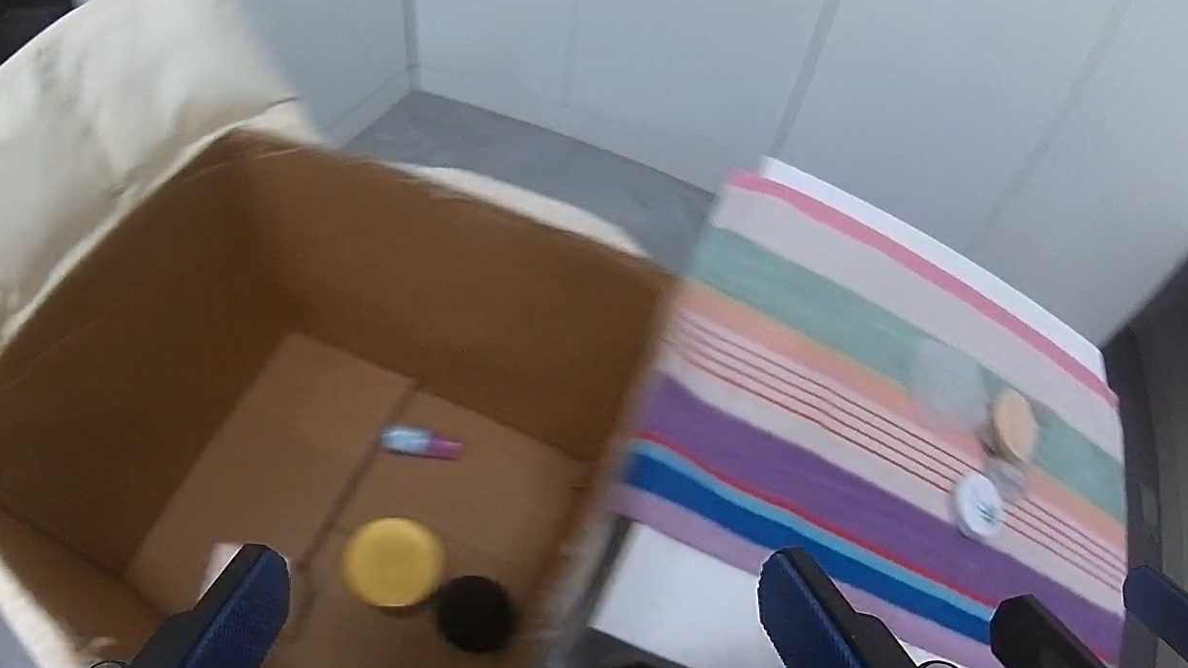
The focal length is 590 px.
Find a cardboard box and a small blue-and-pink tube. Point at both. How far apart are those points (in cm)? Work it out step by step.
Cardboard box: at (297, 430), depth ~ 44.6 cm
Small blue-and-pink tube: at (422, 444), depth ~ 43.5 cm
Difference across the image ~ 10.5 cm
Depth difference = 44.6 - 43.5 = 1.1 cm
Distance = sqrt(difference across the image**2 + depth difference**2) = sqrt(10.5**2 + 1.1**2) = 10.6 cm
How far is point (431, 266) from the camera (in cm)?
34.9
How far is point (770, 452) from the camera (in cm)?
42.0
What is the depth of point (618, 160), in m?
1.280
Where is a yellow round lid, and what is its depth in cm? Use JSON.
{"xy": [393, 560], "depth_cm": 34.2}
